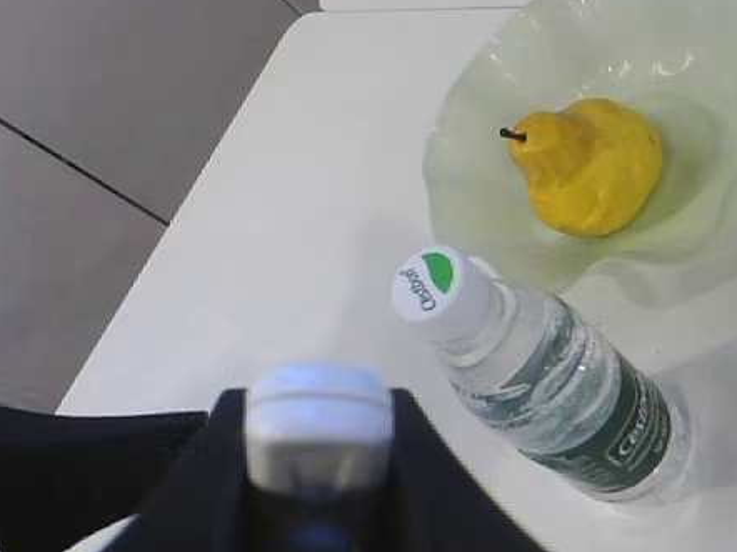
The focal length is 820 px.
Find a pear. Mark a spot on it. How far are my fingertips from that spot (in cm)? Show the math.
Where the fingertips would meet: at (310, 413), depth ≈ 12.1 cm
Pear: at (591, 165), depth ≈ 42.2 cm
Forward = object depth − fingertip depth = 42.2 − 12.1 = 30.1 cm
Right of the fingertips ≈ 14.1 cm
Down from the fingertips ≈ -6.4 cm
Distance = √(forward² + right² + down²) = √(30.1² + 14.1² + (-6.4)²) = 33.8 cm
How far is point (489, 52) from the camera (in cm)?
52.7
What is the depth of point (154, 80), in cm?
124.4
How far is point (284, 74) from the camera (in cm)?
81.0
